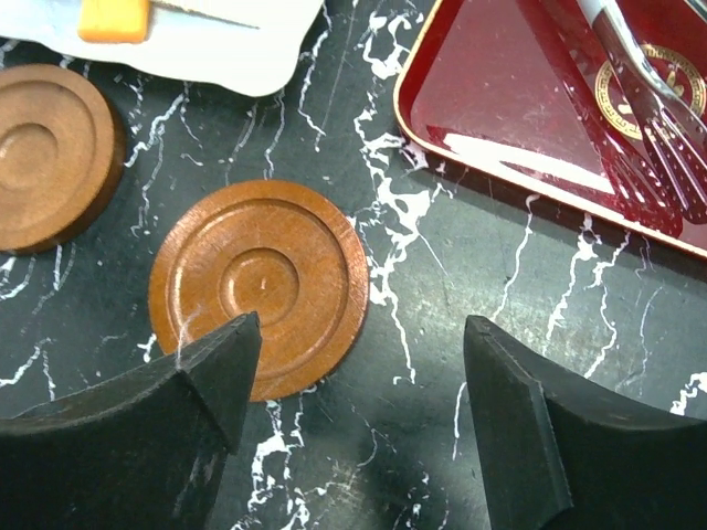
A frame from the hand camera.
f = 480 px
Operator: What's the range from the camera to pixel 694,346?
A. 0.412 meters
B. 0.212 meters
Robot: B
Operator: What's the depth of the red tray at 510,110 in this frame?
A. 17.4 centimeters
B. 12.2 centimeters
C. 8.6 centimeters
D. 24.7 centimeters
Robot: D
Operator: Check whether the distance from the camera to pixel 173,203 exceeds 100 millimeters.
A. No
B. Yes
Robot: B
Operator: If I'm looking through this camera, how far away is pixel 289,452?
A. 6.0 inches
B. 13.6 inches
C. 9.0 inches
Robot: C
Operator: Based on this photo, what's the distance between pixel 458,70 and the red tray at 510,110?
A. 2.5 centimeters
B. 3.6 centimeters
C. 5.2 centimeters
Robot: B
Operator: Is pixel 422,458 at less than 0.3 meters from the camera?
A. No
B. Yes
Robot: B
